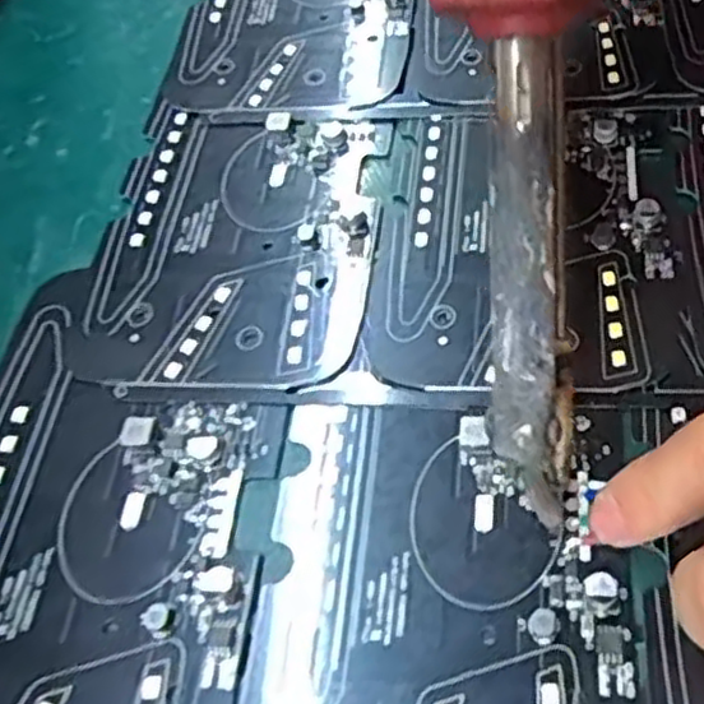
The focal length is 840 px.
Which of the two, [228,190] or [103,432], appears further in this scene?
[228,190]

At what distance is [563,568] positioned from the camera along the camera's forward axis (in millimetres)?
184

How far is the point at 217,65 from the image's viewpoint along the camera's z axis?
27.0 cm

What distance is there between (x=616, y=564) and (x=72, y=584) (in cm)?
11.8

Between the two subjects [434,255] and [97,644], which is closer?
[97,644]

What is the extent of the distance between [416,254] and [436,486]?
2.41 inches

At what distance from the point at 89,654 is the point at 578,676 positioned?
0.10 meters

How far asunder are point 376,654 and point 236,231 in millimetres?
116

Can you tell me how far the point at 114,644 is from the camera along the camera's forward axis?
0.655 ft

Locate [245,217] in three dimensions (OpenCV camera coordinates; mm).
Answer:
(-29, -39, 243)

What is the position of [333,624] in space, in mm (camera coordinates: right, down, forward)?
(-2, 55, 191)

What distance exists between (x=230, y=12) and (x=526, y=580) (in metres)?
0.20

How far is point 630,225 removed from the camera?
213 mm

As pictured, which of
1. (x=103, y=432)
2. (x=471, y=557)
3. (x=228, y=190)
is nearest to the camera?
(x=471, y=557)

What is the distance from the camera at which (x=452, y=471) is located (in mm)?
199

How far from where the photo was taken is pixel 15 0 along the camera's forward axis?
12.00 inches

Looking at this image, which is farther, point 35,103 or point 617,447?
point 35,103

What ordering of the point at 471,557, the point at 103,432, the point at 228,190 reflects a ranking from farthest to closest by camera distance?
the point at 228,190 → the point at 103,432 → the point at 471,557

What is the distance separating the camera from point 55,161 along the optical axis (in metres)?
0.27

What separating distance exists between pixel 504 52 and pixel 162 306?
0.12m

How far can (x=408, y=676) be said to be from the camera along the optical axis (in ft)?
0.60

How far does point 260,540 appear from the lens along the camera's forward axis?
0.20 meters

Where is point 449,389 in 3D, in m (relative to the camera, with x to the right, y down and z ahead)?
(0.024, 0.008, 0.206)
